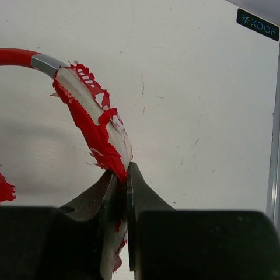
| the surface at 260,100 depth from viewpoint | 452 mm |
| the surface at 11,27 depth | 318 mm |
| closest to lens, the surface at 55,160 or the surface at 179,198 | the surface at 55,160 |
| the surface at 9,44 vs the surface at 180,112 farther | the surface at 180,112 |
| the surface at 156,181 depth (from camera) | 364 mm |
